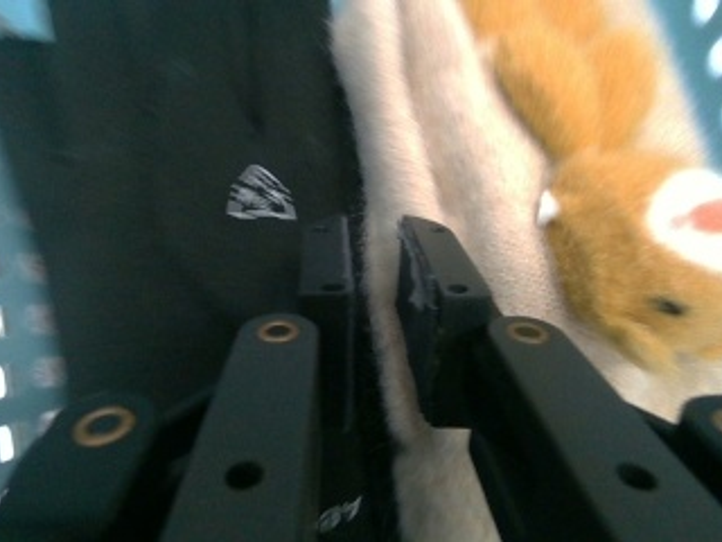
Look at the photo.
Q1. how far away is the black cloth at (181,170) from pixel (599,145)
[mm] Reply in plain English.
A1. ~101 mm

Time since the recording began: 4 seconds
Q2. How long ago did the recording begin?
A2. 4 seconds ago

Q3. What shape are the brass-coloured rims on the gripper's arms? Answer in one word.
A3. Round

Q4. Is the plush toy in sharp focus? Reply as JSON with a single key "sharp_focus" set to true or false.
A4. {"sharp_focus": false}

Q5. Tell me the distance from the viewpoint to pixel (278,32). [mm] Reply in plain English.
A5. Estimated at 127 mm.

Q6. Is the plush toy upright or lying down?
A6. Lying down

